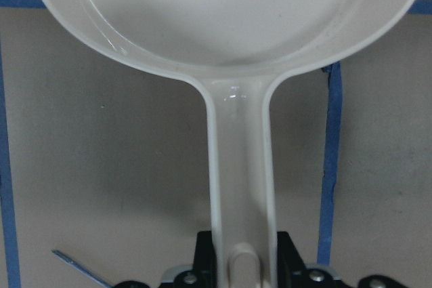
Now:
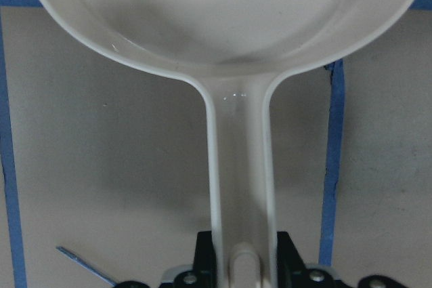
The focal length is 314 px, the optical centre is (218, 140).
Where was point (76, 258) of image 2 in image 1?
[71, 262]
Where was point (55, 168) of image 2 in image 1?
[52, 170]
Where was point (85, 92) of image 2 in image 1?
[83, 93]
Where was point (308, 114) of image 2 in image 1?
[306, 116]
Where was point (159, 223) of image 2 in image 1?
[156, 226]
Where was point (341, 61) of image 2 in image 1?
[339, 64]
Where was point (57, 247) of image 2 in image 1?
[52, 251]
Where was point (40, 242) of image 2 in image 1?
[36, 246]
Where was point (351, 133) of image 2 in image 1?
[348, 136]
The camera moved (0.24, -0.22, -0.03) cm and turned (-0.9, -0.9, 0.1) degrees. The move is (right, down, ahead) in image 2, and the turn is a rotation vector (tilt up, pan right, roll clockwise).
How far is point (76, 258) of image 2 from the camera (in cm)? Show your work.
Same point in image 1: (71, 262)
Lens distortion: small
With the camera's turn undone = (71, 262) rotated by (0.9, 0.9, -0.1) degrees = (78, 256)
Disparity in x = 78 − 76 = 2 px, too small to triangulate
Estimated depth ≈ 24.1 cm
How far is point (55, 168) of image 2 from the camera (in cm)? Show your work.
Same point in image 1: (52, 170)
Lens distortion: small
With the camera's turn undone = (52, 170) rotated by (0.9, 0.9, -0.1) degrees = (59, 165)
Disparity in x = 59 − 55 = 4 px, too small to triangulate
Estimated depth ≈ 23.0 cm
